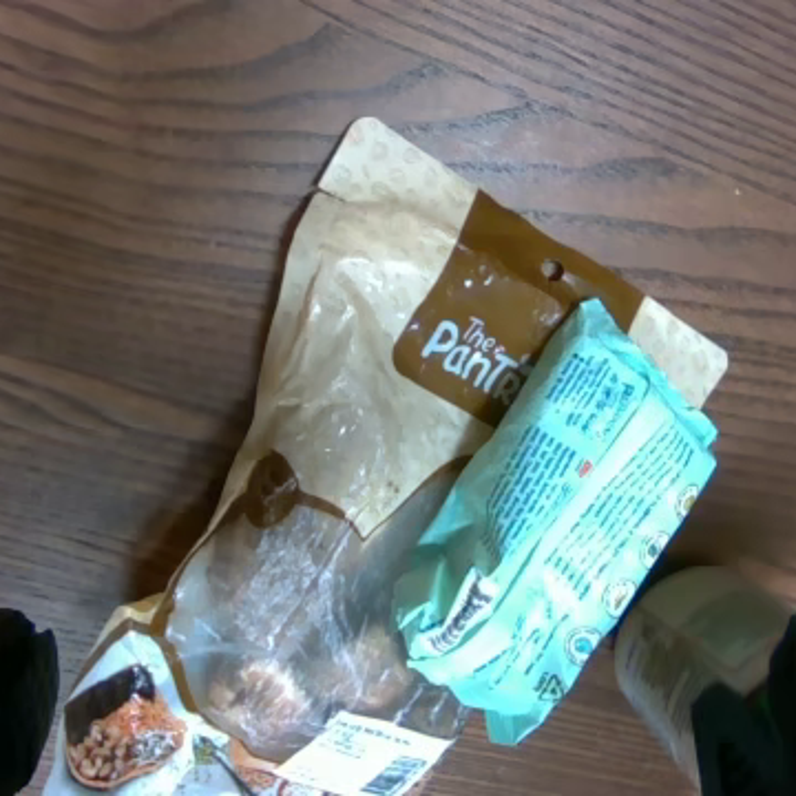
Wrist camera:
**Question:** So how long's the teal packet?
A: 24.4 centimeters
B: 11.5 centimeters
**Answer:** B

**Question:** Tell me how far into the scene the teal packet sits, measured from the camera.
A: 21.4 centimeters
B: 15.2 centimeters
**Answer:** A

